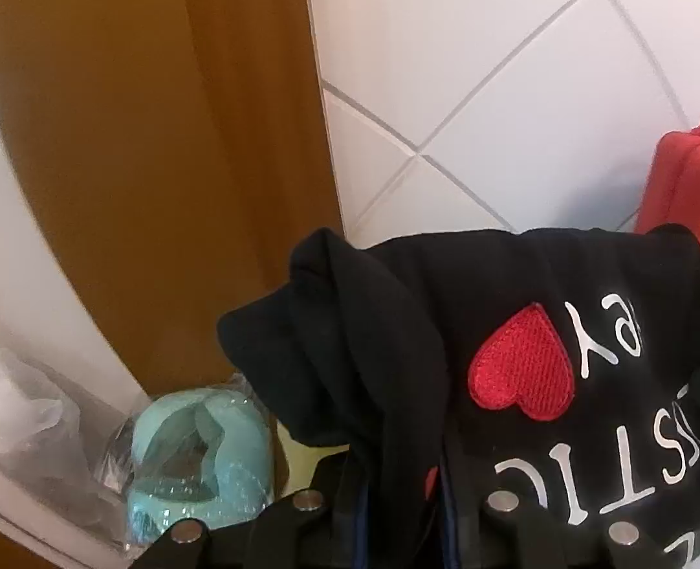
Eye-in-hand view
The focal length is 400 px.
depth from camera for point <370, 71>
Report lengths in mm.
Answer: The camera is 512mm from point <370, 71>.
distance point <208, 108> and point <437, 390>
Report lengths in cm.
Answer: ~40.8cm
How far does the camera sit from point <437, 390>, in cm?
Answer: 9.0cm from the camera.
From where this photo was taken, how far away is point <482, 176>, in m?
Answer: Approximately 0.613m.
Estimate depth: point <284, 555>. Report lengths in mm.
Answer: I'd say 58mm.
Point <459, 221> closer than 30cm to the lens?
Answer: no
